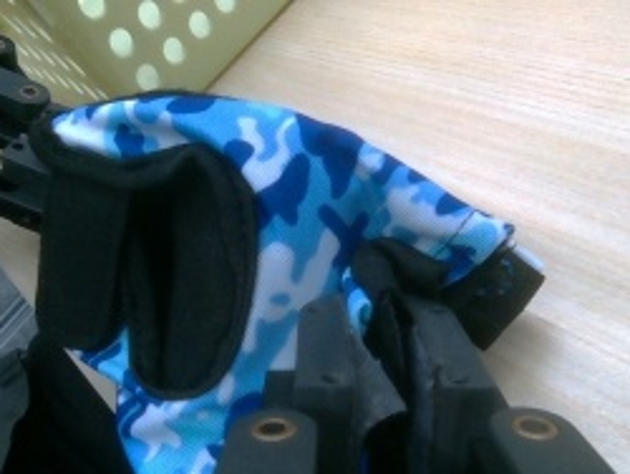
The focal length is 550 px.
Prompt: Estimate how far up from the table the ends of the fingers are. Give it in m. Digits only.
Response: 0.023

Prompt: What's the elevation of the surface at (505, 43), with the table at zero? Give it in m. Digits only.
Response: 0.000

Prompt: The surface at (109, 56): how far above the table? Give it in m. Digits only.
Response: 0.038

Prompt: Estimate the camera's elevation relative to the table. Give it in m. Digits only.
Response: 0.118

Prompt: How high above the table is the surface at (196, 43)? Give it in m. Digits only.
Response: 0.019

